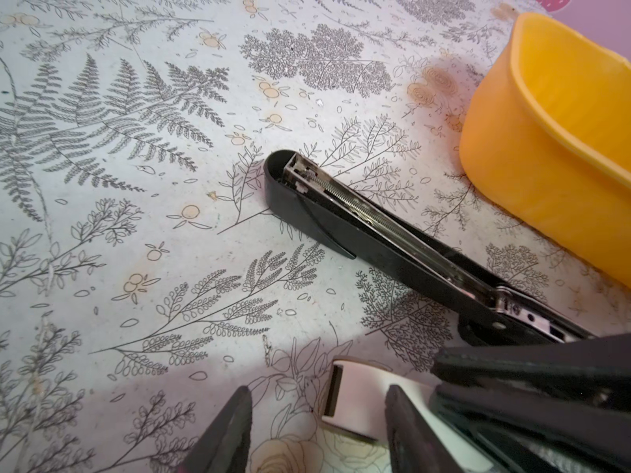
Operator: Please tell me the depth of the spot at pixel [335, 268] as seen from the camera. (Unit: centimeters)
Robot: About 15.1 centimeters
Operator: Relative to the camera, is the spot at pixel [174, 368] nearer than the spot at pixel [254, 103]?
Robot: Yes
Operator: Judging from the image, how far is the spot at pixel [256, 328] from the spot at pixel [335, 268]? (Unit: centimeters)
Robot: About 5.2 centimeters
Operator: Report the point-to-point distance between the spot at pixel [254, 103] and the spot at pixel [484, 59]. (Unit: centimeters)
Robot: About 29.4 centimeters
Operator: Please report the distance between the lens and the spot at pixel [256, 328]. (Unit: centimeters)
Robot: About 12.7 centimeters
